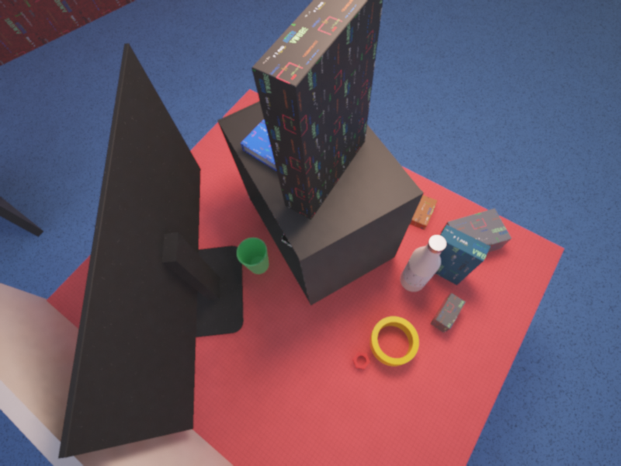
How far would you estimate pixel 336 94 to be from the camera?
0.448m

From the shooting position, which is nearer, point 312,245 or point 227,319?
point 312,245

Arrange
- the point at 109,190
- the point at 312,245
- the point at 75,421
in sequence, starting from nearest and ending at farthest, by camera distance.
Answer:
the point at 75,421
the point at 109,190
the point at 312,245

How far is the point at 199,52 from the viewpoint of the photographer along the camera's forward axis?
87.89 inches

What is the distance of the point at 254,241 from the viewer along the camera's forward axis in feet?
2.833

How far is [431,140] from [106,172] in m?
1.686

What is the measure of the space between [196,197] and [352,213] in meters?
0.434

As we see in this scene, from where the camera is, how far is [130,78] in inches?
23.55

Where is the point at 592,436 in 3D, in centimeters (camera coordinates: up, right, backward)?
(-72.7, 101.0, -131.1)

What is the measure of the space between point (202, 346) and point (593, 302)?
1.553m

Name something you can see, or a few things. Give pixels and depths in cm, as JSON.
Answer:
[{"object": "box", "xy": [459, 255], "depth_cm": 74.9}, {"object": "monitor", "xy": [146, 283], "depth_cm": 57.2}, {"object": "bottle", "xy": [422, 264], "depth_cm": 73.2}, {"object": "cup", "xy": [253, 255], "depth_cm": 91.4}]

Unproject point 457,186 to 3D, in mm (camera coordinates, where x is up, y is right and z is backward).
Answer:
(225, 706, -1757)

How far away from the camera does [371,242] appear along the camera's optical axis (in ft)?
2.314

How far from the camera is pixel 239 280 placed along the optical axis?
0.897 meters

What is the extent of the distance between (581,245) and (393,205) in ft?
4.725

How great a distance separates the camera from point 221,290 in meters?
0.889

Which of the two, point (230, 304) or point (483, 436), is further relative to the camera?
point (483, 436)

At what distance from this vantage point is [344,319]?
85.4cm
